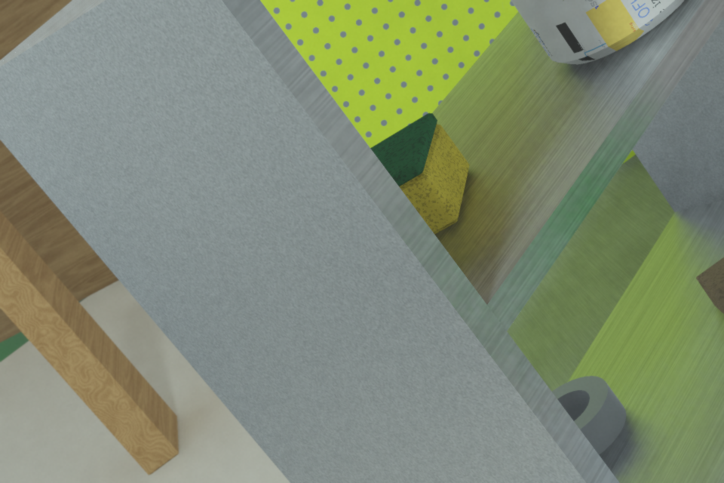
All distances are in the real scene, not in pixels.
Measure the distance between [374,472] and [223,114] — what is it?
202 millimetres

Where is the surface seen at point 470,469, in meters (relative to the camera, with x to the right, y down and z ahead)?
(0.047, 0.098, 0.604)

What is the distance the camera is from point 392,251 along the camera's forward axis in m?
0.53

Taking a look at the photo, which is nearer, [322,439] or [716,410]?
[322,439]

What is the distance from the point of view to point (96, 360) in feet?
10.10

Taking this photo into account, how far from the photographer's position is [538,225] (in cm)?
57.9

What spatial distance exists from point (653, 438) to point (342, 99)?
41.2cm

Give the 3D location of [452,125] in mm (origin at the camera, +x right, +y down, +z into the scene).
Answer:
(49, -63, 766)

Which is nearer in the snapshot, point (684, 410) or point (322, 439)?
point (322, 439)

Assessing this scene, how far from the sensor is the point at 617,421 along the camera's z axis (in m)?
0.76

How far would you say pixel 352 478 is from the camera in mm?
665

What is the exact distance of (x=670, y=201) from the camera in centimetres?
93.2

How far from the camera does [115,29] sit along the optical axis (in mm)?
536

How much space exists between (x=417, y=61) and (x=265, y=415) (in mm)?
445

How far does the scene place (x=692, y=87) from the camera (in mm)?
861

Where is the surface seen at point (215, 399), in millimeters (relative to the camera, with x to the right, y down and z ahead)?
(-344, 370, 3306)

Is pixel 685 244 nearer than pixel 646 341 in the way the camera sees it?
No

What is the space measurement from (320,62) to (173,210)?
1.512 ft

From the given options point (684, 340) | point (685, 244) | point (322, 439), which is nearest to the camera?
point (322, 439)

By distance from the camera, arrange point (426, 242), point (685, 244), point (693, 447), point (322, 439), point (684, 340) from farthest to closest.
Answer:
1. point (685, 244)
2. point (684, 340)
3. point (693, 447)
4. point (322, 439)
5. point (426, 242)

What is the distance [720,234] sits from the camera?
87.1 centimetres

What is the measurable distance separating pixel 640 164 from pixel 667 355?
0.30 meters

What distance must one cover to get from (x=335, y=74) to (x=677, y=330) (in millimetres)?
354
